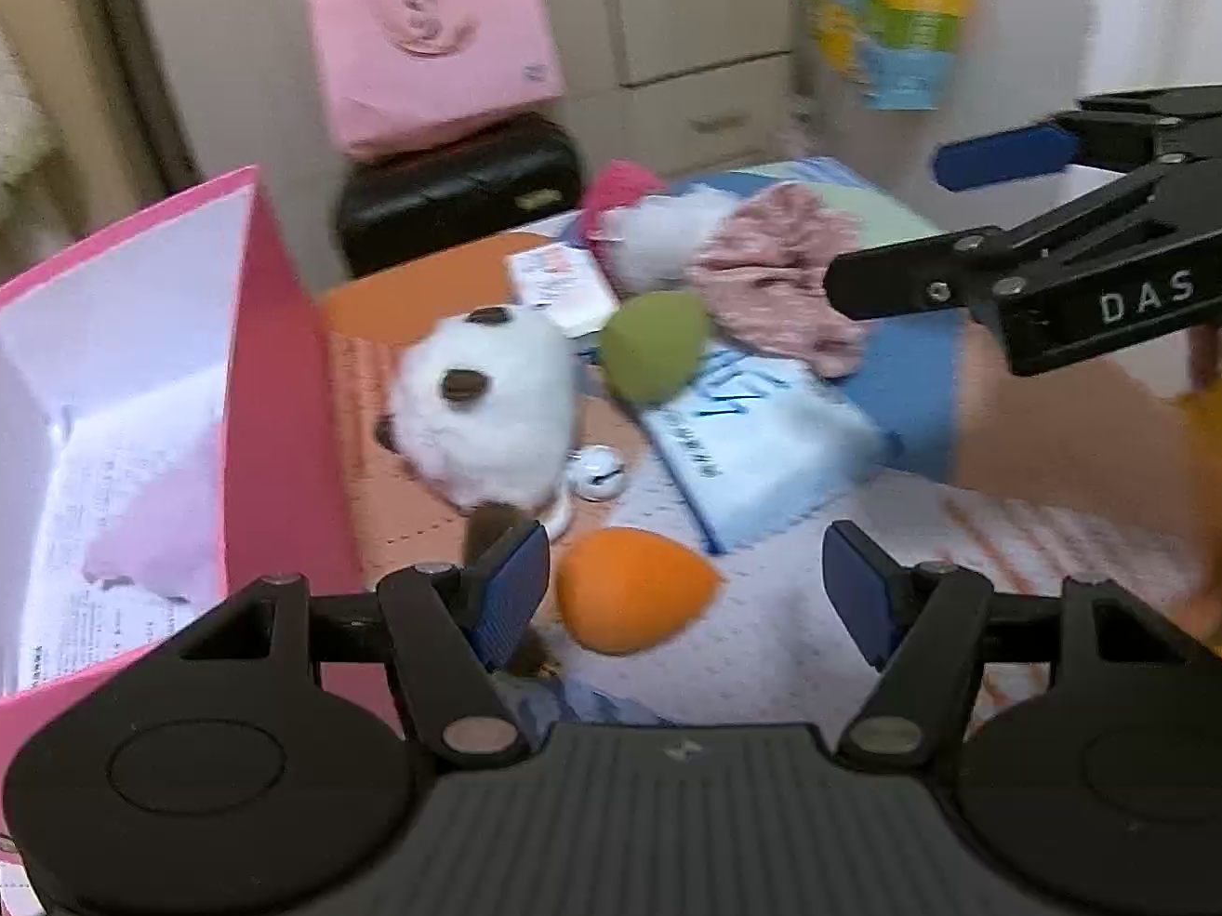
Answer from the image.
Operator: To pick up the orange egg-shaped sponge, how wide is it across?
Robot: 4.6cm
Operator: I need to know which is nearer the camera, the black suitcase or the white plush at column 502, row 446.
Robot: the white plush
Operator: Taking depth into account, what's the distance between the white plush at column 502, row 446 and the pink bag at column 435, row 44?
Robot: 78.0cm
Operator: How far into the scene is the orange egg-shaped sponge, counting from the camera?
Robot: 20.3cm
